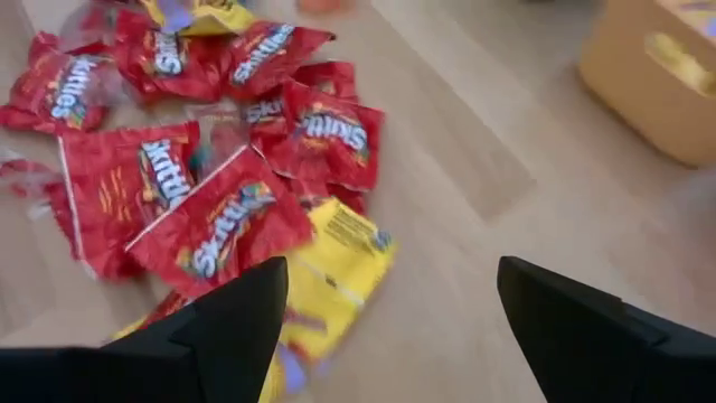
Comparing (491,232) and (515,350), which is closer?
(515,350)

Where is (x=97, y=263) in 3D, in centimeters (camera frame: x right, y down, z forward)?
(-13.0, 3.0, 17.7)

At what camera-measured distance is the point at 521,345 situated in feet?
0.30

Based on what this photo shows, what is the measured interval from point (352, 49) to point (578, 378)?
0.852 ft

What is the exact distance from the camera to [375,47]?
0.28 meters

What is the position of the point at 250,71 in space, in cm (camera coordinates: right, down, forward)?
(-7.4, -8.8, 24.1)

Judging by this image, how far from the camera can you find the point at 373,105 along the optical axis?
0.26 m

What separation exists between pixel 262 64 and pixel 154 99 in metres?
0.08

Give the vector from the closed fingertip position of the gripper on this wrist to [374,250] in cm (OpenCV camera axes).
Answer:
(-0.3, 0.6, 7.8)

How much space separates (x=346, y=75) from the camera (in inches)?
10.23

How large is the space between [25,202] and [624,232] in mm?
369

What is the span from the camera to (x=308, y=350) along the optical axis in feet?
0.62

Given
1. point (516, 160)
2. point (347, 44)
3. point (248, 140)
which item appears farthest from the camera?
point (347, 44)

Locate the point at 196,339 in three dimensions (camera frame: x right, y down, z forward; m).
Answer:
(-0.027, 0.022, 0.059)

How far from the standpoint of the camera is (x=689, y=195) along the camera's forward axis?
0.24m

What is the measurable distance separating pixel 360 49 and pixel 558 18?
168 mm

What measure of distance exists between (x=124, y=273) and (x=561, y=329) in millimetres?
210

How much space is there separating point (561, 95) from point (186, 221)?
0.27 m

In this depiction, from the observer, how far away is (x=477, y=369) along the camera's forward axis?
195 mm

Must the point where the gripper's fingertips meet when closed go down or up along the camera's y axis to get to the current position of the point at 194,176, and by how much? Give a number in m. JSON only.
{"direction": "up", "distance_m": 0.033}

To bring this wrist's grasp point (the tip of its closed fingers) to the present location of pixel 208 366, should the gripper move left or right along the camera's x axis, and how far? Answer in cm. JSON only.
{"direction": "left", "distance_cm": 3.7}

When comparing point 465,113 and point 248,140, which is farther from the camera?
point 465,113

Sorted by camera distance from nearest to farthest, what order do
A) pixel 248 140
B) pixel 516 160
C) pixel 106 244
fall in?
pixel 106 244 < pixel 248 140 < pixel 516 160

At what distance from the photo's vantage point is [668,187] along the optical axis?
0.784 ft

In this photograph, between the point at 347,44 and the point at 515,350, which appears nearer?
the point at 515,350

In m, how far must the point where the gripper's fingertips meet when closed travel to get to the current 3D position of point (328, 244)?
0.08

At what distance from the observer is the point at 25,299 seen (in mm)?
202
